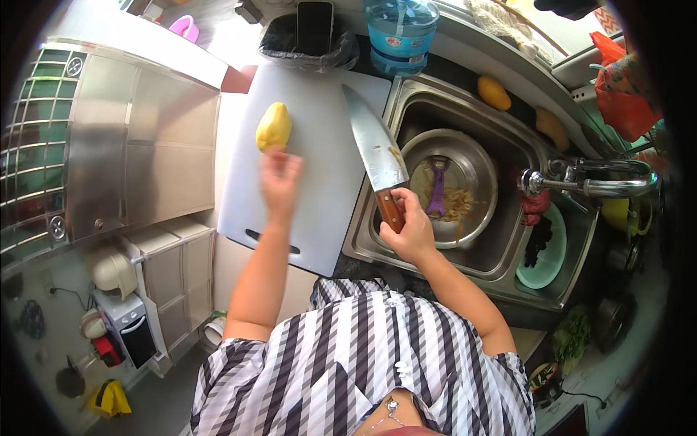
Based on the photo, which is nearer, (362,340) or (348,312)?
(362,340)

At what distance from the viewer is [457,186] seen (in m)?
0.627

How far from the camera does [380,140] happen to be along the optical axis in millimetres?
397

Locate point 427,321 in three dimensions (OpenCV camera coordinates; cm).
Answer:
(11.5, 12.7, 24.2)

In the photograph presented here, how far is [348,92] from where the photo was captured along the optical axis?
406mm

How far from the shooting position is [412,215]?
0.335 m

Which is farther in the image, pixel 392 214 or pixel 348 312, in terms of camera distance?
pixel 392 214

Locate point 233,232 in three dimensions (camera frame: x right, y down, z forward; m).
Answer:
(-0.251, 0.032, 0.506)

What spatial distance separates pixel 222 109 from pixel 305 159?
1.297 meters

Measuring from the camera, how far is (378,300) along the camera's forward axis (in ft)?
0.928

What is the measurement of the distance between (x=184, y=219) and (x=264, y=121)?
1.181m

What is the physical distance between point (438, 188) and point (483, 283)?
0.304 meters

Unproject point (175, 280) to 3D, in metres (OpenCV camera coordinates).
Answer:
(-1.005, 0.381, 1.100)

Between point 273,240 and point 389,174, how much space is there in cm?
23.2

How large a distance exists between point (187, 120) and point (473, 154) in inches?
59.37

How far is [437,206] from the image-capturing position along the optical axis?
2.063 feet

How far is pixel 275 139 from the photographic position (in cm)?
39.2

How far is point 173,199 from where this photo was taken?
1.053m

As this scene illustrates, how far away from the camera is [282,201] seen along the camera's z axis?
346 millimetres

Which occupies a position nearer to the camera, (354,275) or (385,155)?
(385,155)

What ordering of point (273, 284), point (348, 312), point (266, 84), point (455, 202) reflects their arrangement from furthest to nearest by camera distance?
point (455, 202) > point (266, 84) > point (273, 284) > point (348, 312)

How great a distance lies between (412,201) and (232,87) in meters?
1.552

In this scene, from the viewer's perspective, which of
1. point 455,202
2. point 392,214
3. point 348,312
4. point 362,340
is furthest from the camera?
point 455,202
